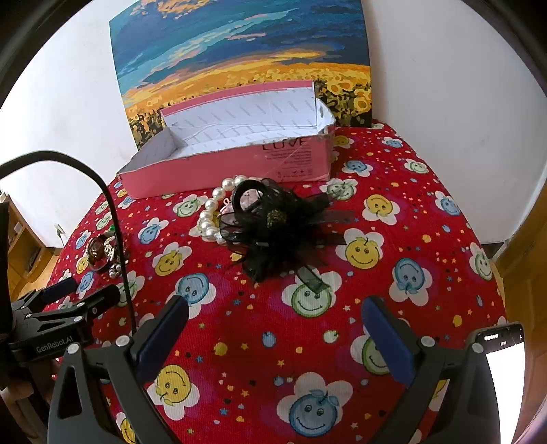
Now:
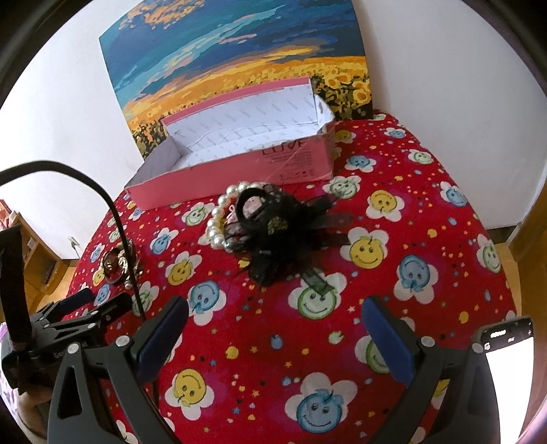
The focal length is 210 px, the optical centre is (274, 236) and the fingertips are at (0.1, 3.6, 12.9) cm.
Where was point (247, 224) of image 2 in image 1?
[243, 216]
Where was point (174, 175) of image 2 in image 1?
[170, 163]
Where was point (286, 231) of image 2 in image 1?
[284, 225]
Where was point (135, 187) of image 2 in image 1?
[129, 174]
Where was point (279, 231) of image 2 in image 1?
[278, 223]
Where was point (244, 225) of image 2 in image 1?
[241, 217]
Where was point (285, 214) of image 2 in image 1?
[285, 208]
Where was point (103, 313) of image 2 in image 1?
[90, 305]
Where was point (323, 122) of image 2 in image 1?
[323, 125]
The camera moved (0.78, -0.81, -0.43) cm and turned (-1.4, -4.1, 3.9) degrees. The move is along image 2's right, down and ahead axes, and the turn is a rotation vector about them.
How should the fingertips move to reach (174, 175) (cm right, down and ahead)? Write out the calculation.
In image 1: (170, 163)
Lens distortion: too large to triangulate
Depth by eye ≈ 21.5 cm
Right of the camera ≈ -11.6 cm
Down from the camera ≈ -7.1 cm
Offset = (right, down, depth) - fingertips = (-11.6, -7.1, 21.5) - (0.1, 3.6, 12.9) = (-11.7, -10.7, 8.6) cm
Between the fingers? no
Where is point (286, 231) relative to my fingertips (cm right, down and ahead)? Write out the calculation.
In image 1: (284, 225)
Lens distortion: small
Without the rotation = (284, 225) rotated by (1.4, 4.1, -3.9) degrees = (298, 219)
Parallax in x = 298 - 286 = 12 px
Pixels from centre = 298 - 274 = 24 px
Depth = (focal length * move right - pixels from centre * move ahead) / parallax = (210 * 0.78 - 24 * (-0.43)) / 12 = (163.8 - (-10.32)) / 12 = 174.12 / 12 = 14.5 cm
Right of the camera = (x - centre x) * depth / focal length = (286 - 274) * 14.5 / 210 = 0.8 cm
Down from the camera = (y - centre y) * depth / focal length = (231 - 236) * 14.5 / 210 = -0.3 cm
Offset = (right, down, depth) - fingertips = (0.8, -0.3, 14.5) - (0.1, 3.6, 12.9) = (0.7, -3.9, 1.6) cm
Between the fingers? no
